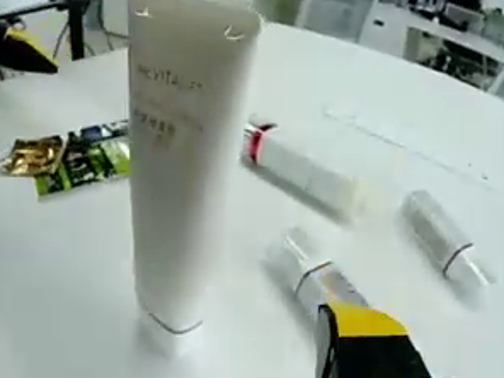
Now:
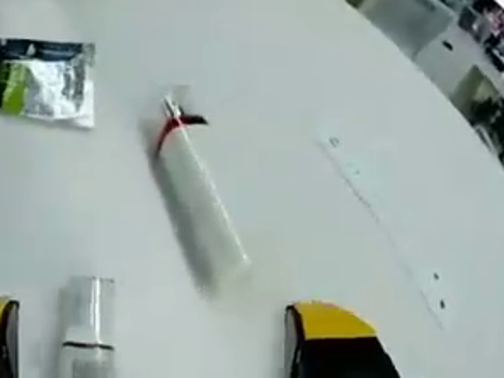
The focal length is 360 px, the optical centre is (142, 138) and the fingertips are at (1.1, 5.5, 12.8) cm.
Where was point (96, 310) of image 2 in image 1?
[303, 248]
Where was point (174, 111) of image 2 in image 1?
[251, 128]
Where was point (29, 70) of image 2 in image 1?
[118, 144]
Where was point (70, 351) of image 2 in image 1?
[310, 277]
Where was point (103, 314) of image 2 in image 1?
[308, 248]
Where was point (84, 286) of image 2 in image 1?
[283, 240]
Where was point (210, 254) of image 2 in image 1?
[333, 203]
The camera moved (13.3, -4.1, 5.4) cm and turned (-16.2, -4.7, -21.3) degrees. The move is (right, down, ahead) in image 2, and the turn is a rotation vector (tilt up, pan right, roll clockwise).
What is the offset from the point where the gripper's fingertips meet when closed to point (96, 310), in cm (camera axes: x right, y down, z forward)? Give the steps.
Same point in image 1: (303, 248)
Lens distortion: too large to triangulate
Depth ≈ 17.8 cm
Right of the camera ≈ -2.5 cm
Down from the camera ≈ 9.3 cm
Offset = (right, down, depth) - fingertips = (-2.5, 9.3, 17.8) - (1.1, 5.5, 12.8) = (-3.6, 3.8, 5.0) cm
Between the fingers? no
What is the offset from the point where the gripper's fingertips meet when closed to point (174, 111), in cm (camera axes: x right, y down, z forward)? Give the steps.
Same point in image 1: (251, 128)
Lens distortion: small
Without the rotation = (251, 128) rotated by (16.2, 4.7, 21.3) degrees = (303, 73)
Disparity in x = 303 - 174 = 129 px
Pixels from centre = 303 - 142 = 161 px
Depth = (focal length · move right - pixels from centre · move ahead) / disparity = (360 · 13.3 - 161 · 5.4) / 129 = (4788 - 869.4) / 129 = 3918.6 / 129 = 30.4 cm
Right of the camera = (x - centre x) · depth / focal length = (174 - 142) · 30.4 / 360 = 2.7 cm
Down from the camera = (y - centre y) · depth / focal length = (111 - 138) · 30.4 / 360 = -2.3 cm
Offset = (right, down, depth) - fingertips = (2.7, -2.3, 30.4) - (1.1, 5.5, 12.8) = (1.6, -7.8, 17.6) cm
Between the fingers? no
